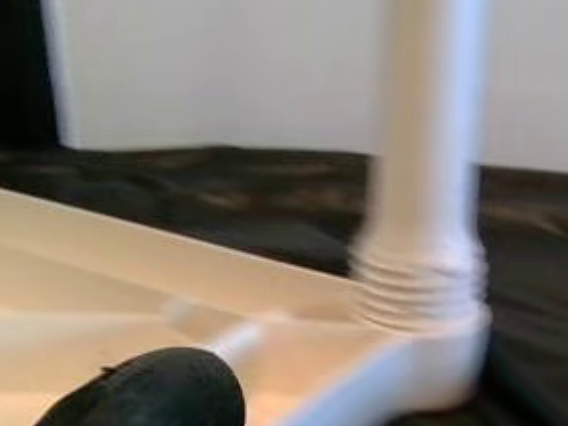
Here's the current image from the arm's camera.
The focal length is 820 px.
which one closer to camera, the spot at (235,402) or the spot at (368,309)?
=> spot at (235,402)
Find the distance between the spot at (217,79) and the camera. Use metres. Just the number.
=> 0.719
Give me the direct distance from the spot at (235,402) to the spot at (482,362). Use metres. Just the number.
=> 0.243
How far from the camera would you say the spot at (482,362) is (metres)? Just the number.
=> 0.322
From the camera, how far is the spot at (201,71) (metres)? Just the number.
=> 0.722
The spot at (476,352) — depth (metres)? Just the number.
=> 0.313
